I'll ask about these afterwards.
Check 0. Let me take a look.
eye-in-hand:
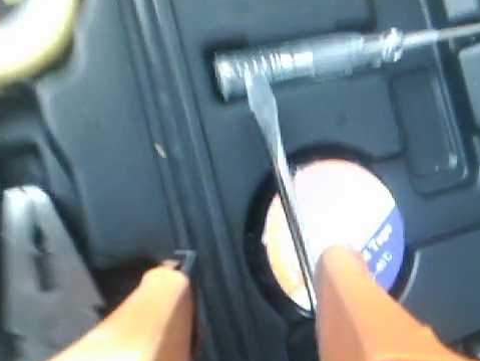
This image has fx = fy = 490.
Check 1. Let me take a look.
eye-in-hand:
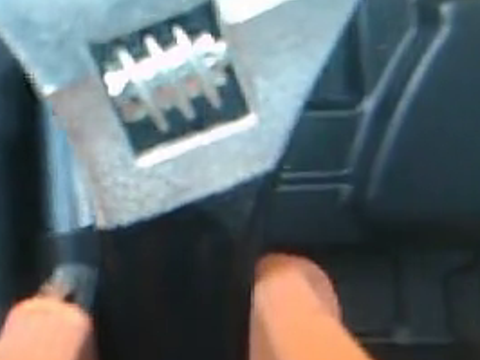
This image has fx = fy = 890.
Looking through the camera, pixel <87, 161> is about 0.103 metres away.
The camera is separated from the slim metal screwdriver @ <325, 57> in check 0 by 0.162 metres.
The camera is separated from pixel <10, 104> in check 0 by 0.146 metres.
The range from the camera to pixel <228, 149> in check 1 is 0.104 metres.
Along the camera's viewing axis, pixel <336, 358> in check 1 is 0.095 metres out.
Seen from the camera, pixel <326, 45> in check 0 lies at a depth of 0.163 metres.
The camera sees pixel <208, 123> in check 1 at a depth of 0.103 metres.
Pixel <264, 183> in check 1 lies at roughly 0.107 metres from the camera.
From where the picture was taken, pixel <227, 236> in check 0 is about 0.152 metres away.
